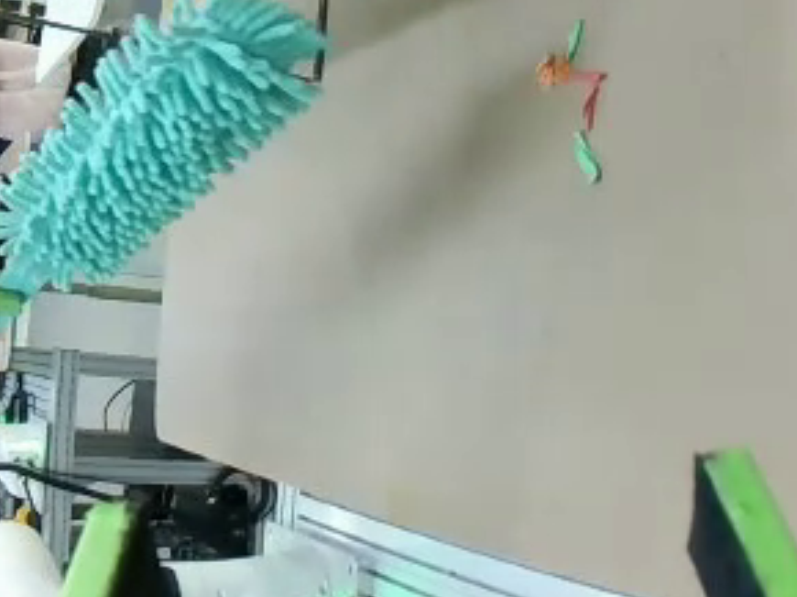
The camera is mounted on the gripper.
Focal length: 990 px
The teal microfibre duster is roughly 4 in across.
